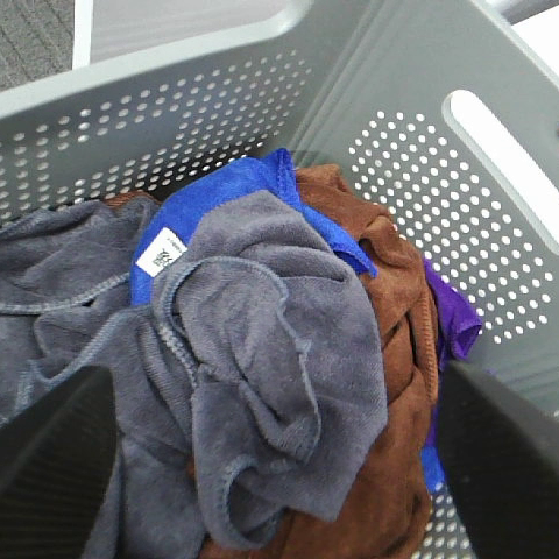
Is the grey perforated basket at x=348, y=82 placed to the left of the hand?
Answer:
nope
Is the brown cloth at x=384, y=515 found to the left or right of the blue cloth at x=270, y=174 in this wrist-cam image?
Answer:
right
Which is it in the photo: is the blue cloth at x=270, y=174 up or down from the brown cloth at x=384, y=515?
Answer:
up
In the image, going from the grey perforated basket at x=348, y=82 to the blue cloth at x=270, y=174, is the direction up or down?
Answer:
down
